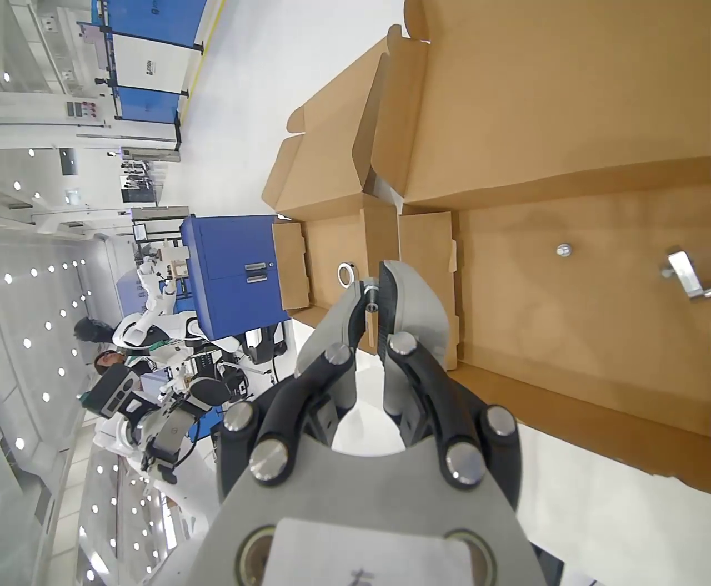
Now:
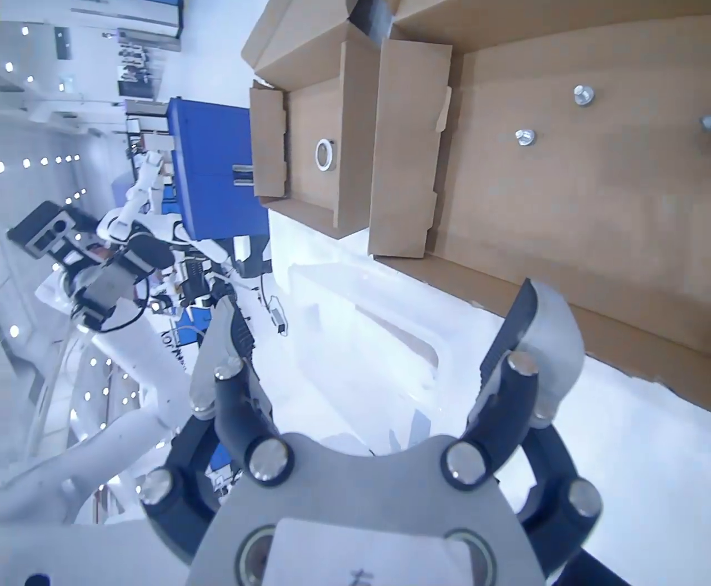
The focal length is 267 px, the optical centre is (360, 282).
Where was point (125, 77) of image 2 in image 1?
[128, 186]
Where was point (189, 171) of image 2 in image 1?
[206, 278]
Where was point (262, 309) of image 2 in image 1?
hidden
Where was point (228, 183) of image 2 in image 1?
[242, 282]
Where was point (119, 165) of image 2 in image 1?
[123, 263]
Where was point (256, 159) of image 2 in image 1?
[282, 278]
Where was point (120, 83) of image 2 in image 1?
[123, 191]
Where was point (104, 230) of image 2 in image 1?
[119, 338]
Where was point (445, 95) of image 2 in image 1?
[451, 246]
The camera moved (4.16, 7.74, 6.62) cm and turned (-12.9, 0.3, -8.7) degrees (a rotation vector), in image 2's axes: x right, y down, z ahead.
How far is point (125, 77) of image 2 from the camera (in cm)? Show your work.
In image 1: (128, 186)
Lens distortion: too large to triangulate
Depth ≈ 392.0 cm
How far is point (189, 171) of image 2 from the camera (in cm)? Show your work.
In image 1: (206, 278)
Lens distortion: too large to triangulate
Depth ≈ 107.2 cm
